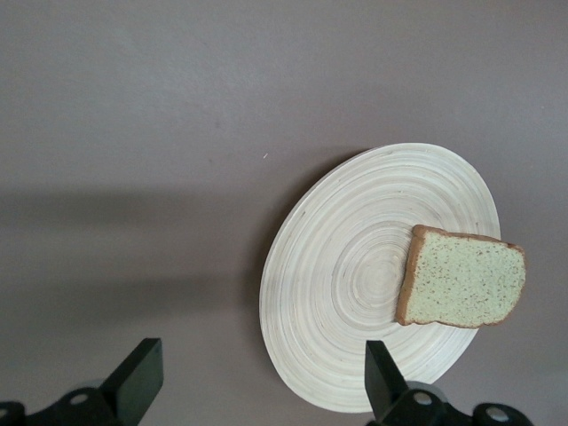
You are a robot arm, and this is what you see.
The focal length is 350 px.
Find the plate. Give the pixel, then the depth in centimeters.
(347, 293), 37.5 cm
Along the viewing direction, how far away is the point at (96, 339)? Reply in plain English.
The z-distance from the camera to the point at (96, 339) is 30.1 cm.
Find the depth of the point at (488, 376). Reply in plain English.
The camera depth at the point at (488, 376) is 51.5 cm.
